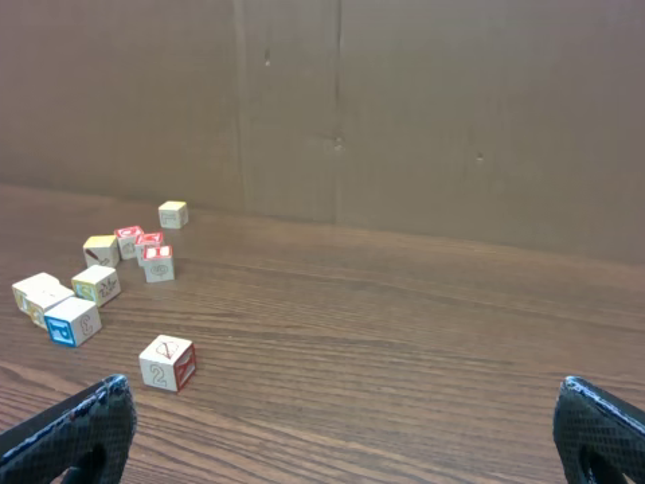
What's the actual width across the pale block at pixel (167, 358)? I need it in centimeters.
Approximately 4.1cm

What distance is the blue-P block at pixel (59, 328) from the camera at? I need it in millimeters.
Approximately 381mm

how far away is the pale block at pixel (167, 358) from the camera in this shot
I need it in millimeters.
Approximately 335mm

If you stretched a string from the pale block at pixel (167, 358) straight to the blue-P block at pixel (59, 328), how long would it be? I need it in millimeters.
Approximately 123mm

